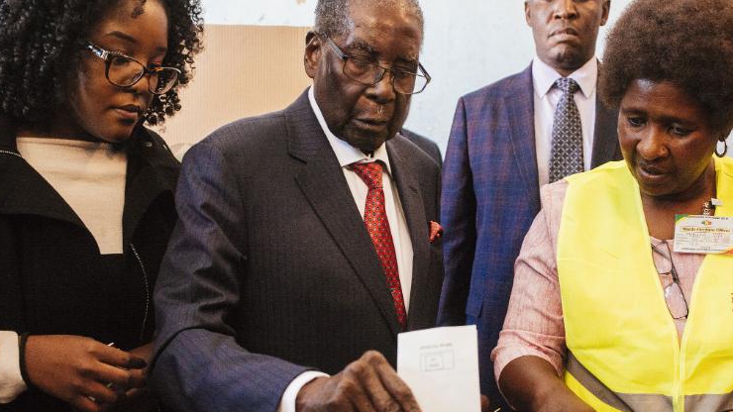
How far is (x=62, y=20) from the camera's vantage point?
4.58 ft

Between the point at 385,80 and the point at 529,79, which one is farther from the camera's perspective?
the point at 529,79

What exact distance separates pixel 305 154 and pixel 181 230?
0.25 m

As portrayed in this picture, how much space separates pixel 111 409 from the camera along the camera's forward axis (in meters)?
1.28

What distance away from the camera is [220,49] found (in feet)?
8.51

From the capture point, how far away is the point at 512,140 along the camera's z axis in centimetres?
231

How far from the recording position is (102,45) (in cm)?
140

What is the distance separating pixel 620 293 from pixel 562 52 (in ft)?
4.33

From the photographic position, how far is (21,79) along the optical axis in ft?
4.71

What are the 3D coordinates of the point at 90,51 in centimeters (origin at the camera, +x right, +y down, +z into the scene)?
(-48, -27, 139)

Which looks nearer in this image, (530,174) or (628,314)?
(628,314)

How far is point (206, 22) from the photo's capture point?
3305 millimetres

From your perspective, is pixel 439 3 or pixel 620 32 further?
pixel 439 3

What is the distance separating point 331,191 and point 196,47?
0.56 m

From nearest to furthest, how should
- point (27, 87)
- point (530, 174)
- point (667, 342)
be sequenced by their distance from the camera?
point (667, 342) → point (27, 87) → point (530, 174)

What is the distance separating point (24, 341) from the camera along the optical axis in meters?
1.24

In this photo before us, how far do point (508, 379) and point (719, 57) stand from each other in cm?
66

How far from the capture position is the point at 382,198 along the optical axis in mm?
1408

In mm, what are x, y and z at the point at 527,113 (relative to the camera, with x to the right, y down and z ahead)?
(487, -279, 2333)

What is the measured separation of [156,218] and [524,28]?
233 cm

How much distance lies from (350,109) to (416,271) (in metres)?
0.31

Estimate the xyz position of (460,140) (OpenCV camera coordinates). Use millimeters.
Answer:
(292, -204, 2406)

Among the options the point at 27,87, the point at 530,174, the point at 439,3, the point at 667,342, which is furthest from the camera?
the point at 439,3
